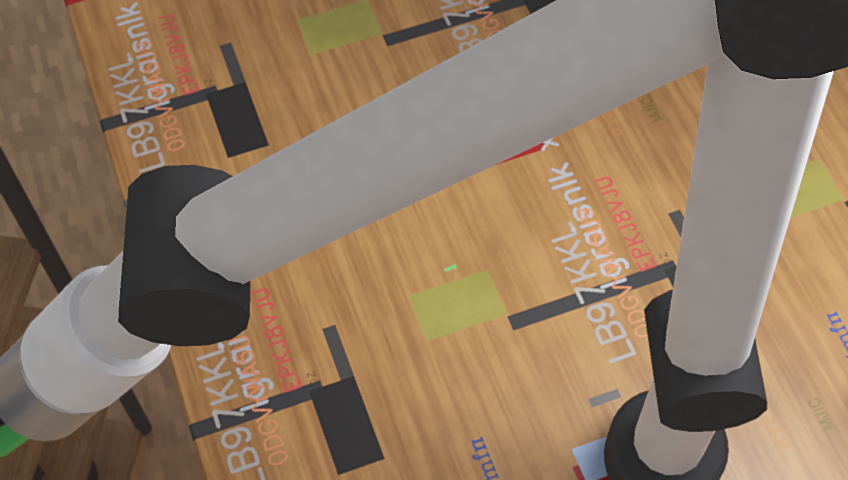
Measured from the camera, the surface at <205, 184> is 0.575 metres away.
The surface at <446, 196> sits 0.948 metres from the camera.
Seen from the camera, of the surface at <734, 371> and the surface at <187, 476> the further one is the surface at <187, 476>.
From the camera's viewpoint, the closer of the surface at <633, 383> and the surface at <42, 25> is the surface at <633, 383>.
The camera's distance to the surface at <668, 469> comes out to 0.795 metres.
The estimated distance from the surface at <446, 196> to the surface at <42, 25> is 1.324 metres.
